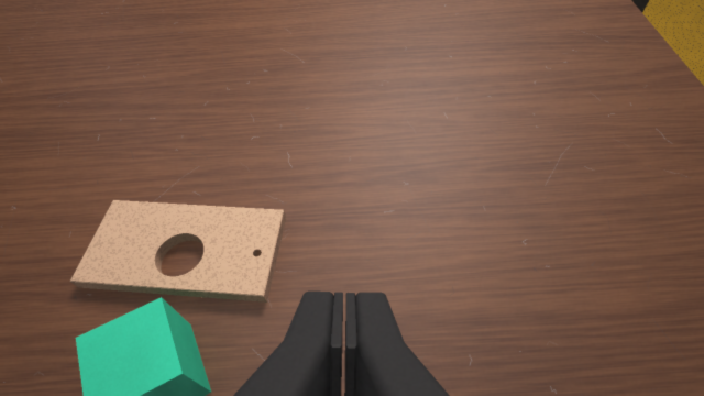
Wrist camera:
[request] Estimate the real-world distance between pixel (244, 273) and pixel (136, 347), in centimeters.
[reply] approximately 6 cm
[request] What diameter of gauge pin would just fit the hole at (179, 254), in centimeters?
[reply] approximately 3 cm
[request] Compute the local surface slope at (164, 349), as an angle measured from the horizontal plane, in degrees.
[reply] approximately 0 deg
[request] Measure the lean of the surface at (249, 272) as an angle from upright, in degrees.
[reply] approximately 90 deg
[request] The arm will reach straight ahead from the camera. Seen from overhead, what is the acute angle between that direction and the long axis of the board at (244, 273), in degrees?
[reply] approximately 81 deg
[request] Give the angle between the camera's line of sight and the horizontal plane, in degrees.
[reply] approximately 54 deg
